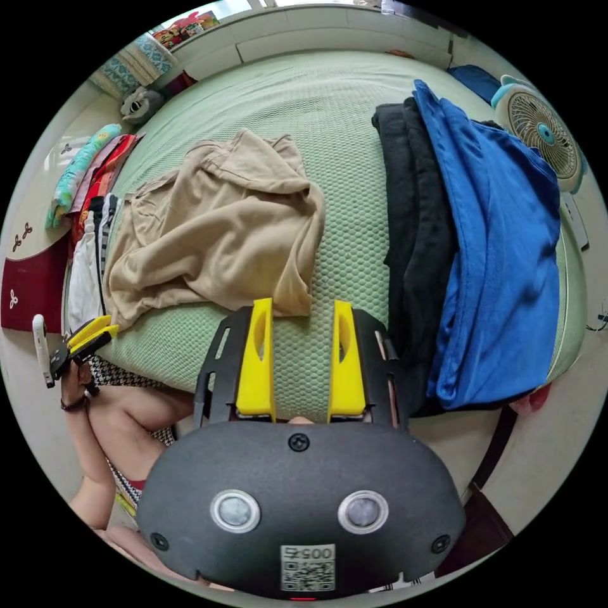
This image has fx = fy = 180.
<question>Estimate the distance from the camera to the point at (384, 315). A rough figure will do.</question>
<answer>about 16 centimeters</answer>
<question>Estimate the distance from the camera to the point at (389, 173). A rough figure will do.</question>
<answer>about 12 centimeters</answer>
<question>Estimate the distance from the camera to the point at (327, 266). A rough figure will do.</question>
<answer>about 17 centimeters</answer>
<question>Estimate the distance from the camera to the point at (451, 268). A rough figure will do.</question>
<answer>about 9 centimeters</answer>
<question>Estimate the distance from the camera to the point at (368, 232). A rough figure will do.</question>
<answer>about 17 centimeters</answer>
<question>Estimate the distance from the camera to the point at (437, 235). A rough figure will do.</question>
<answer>about 9 centimeters</answer>
